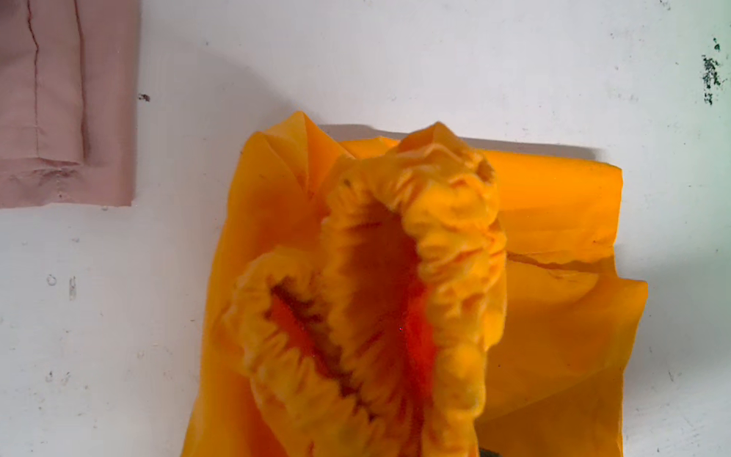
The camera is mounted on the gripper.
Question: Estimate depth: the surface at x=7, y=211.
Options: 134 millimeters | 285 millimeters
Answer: 285 millimeters

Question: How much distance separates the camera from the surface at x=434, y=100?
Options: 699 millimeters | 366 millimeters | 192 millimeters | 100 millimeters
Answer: 366 millimeters

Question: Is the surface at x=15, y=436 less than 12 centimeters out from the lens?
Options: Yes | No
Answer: No

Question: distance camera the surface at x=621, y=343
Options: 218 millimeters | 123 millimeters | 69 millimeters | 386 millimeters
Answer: 386 millimeters

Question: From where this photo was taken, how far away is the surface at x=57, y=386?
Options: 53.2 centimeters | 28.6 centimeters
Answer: 28.6 centimeters

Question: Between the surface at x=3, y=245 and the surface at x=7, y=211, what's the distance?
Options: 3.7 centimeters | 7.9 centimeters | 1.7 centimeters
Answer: 1.7 centimeters

